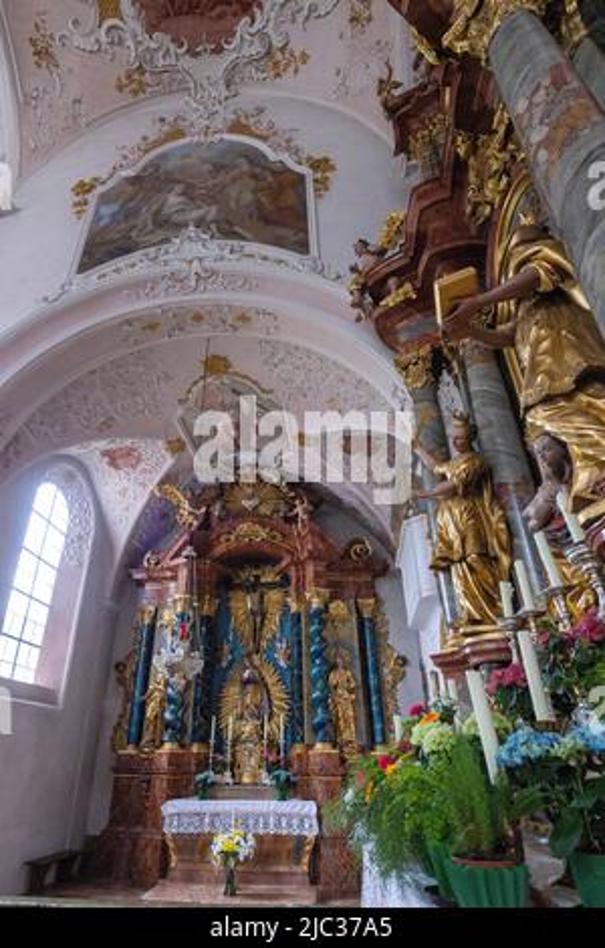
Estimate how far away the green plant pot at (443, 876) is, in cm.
142.8
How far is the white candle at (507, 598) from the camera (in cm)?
219.7
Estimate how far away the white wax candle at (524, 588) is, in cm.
204.9
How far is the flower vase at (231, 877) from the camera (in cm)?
593.8
